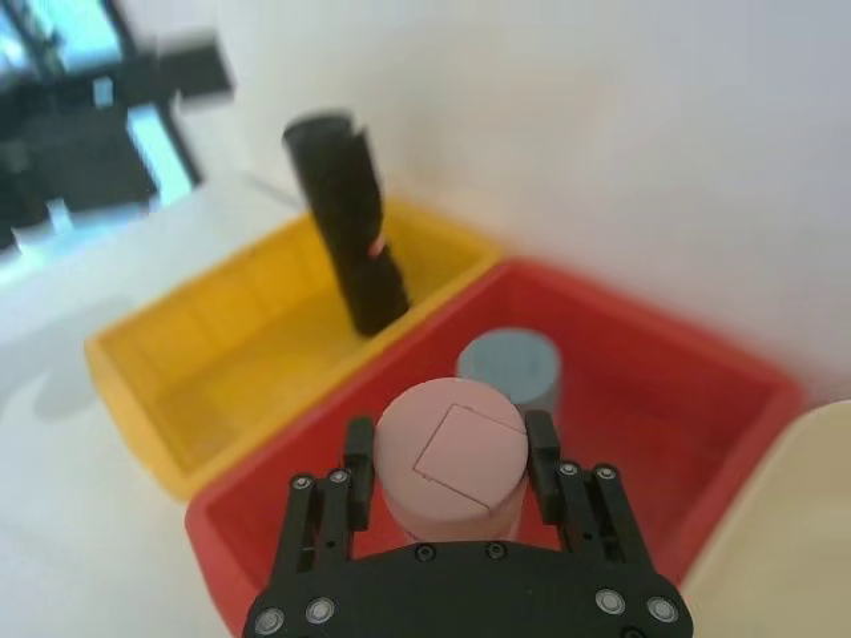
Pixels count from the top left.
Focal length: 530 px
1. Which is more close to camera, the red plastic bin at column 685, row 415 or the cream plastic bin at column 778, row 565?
the cream plastic bin
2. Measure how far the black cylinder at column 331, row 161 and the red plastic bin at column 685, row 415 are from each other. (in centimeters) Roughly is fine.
25 cm
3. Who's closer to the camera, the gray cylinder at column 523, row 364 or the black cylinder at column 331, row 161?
the gray cylinder
